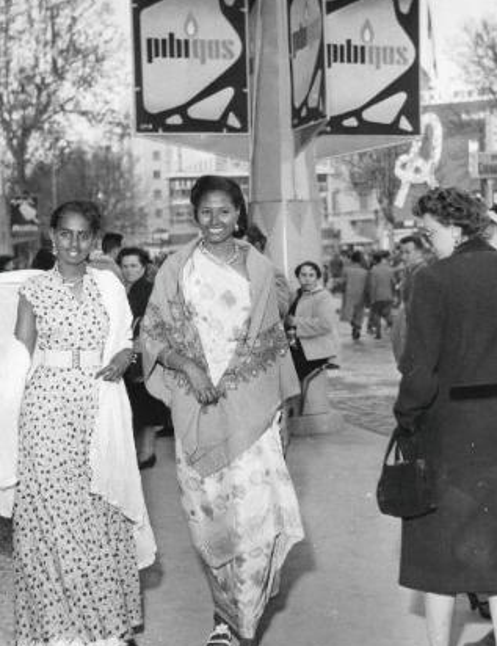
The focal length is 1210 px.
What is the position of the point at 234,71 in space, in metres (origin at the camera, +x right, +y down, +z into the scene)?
(-0.13, -2.32, 11.12)

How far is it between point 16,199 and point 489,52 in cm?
1462

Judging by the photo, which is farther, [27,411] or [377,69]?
[377,69]

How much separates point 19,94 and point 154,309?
26926 mm

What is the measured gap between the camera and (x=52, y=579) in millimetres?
4664

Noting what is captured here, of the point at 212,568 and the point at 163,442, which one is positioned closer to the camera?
the point at 212,568

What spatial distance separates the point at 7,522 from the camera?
7371 millimetres

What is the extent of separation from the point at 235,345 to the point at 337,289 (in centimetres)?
3849

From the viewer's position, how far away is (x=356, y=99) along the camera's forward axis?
1123 cm

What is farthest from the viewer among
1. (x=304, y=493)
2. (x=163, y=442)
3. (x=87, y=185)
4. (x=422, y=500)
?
(x=87, y=185)

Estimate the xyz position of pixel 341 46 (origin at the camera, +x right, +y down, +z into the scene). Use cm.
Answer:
(85, -254, 1105)

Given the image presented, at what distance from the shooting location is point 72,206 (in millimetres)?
4938

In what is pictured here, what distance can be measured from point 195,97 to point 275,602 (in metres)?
6.51

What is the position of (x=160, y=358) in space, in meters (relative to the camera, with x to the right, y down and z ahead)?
(-0.35, 0.14, 4.76)

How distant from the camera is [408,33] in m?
11.3

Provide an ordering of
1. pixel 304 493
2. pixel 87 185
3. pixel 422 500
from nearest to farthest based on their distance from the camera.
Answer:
pixel 422 500 → pixel 304 493 → pixel 87 185

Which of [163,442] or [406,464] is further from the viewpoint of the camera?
[163,442]

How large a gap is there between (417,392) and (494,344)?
31cm

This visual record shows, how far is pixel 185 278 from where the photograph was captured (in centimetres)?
475

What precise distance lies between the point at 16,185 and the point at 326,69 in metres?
24.0

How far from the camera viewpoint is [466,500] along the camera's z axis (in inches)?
166

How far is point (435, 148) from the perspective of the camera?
30639 millimetres

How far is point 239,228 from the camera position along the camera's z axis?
17.7ft
